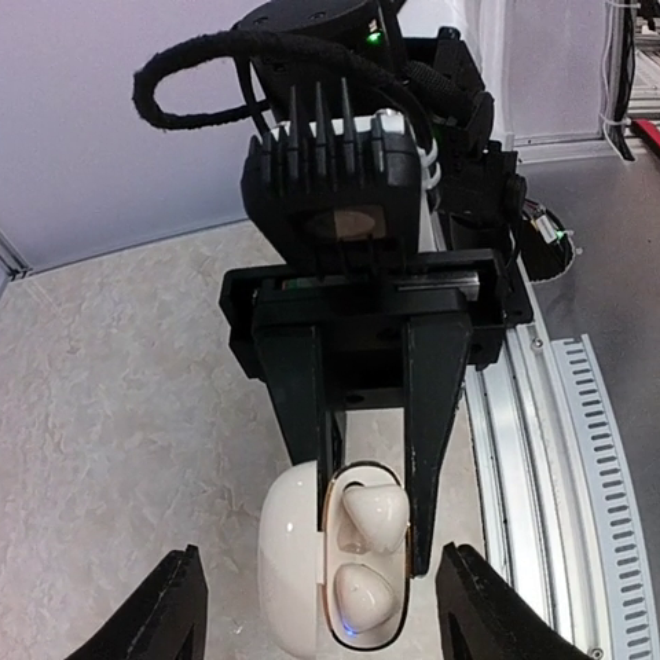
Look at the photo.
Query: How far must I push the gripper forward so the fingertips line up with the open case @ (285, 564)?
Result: roughly 0.8 cm
